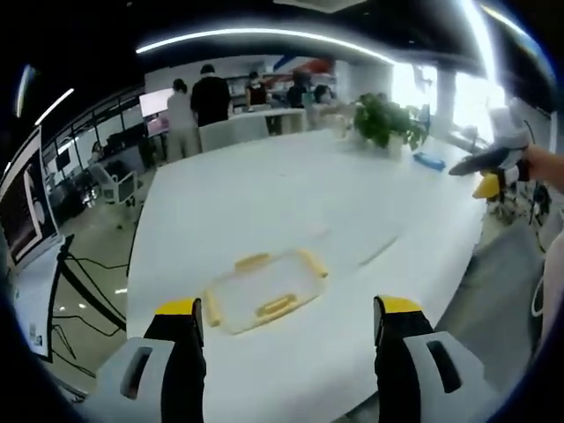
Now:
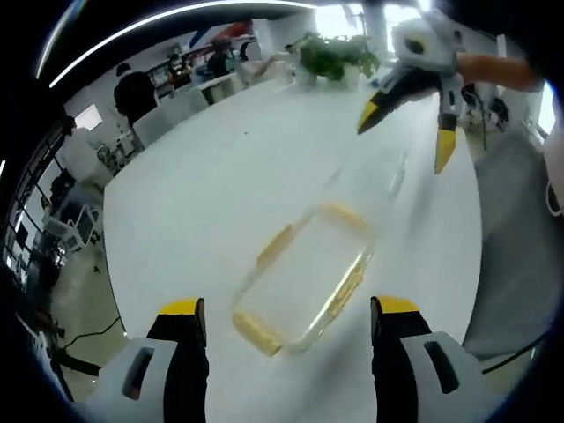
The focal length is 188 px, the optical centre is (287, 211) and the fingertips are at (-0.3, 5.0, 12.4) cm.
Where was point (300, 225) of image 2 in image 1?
[277, 257]
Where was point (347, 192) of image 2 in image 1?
[325, 247]
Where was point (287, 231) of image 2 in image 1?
[263, 256]
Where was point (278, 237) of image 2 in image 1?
[254, 257]
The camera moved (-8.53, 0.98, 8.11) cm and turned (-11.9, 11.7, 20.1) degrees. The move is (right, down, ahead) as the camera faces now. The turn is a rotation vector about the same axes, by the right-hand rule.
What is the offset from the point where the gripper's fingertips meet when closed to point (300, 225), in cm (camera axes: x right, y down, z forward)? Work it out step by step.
In image 1: (277, 257)
Lens distortion: small
With the camera's turn undone = (277, 257) rotated by (11.9, -11.7, -20.1) degrees = (249, 226)
Parallax in x = 249 − 300 = -51 px
Pixels from centre = 249 − 287 = -38 px
Depth = (focal length × move right − pixels from centre × move ahead) / parallax = (188 × (-8.53) − (-38) × 8.11) / (-51) = (-1603.64 − (-308.18)) / (-51) = -1295.46 / (-51) = 25.4 cm
Right of the camera = (x − centre x) × depth / focal length = (300 − 287) × 25.4 / 188 = 1.8 cm
Down from the camera = (y − centre y) × depth / focal length = (225 − 211) × 25.4 / 188 = 1.9 cm
Offset = (right, down, depth) − fingertips = (1.8, 1.9, 25.4) − (-0.3, 5.0, 12.4) = (2.1, -3.1, 13.0) cm
Between the fingers? no
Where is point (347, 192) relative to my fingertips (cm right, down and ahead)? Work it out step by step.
In image 1: (325, 247)
Lens distortion: small
With the camera's turn undone = (325, 247) rotated by (11.9, -11.7, -20.1) degrees = (289, 200)
Parallax in x = 289 − 347 = -58 px
Pixels from centre = 289 − 287 = 2 px
Depth = (focal length × move right − pixels from centre × move ahead) / parallax = (188 × (-8.53) − 2 × 8.11) / (-58) = (-1603.64 − 16.22) / (-58) = -1619.86 / (-58) = 27.9 cm
Right of the camera ≈ 9.3 cm
Down from the camera ≈ -3.0 cm
Offset = (right, down, depth) − fingertips = (9.3, -3.0, 27.9) − (-0.3, 5.0, 12.4) = (9.6, -8.0, 15.5) cm
Between the fingers? no
